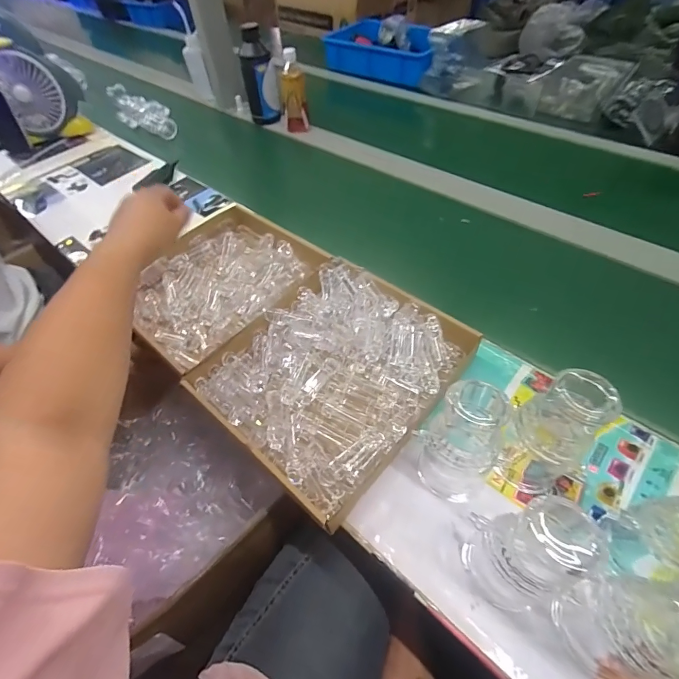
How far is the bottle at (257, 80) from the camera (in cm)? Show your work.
Edge pixels: (249, 22), (269, 124)
Physical size ~ 27.8 cm
Size in the image = sqrt((269 - 249)**2 + (124 - 22)**2) = 104 px
Focal length ~ 380 px
Depth = focal length * physical size / size in the image = 380 * 27.8 / 104 = 101.6 cm
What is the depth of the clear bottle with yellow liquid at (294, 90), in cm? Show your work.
Edge pixels: (288, 47), (297, 133)
Physical size ~ 22.8 cm
Size in the image = sqrt((297 - 288)**2 + (133 - 47)**2) = 86 px
Depth = focal length * physical size / size in the image = 380 * 22.8 / 86 = 100.7 cm
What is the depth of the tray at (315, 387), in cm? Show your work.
Edge pixels: (298, 502), (470, 329)
Physical size ~ 34.1 cm
Size in the image = sqrt((470 - 298)**2 + (502 - 329)**2) = 244 px
Depth = focal length * physical size / size in the image = 380 * 34.1 / 244 = 53.1 cm
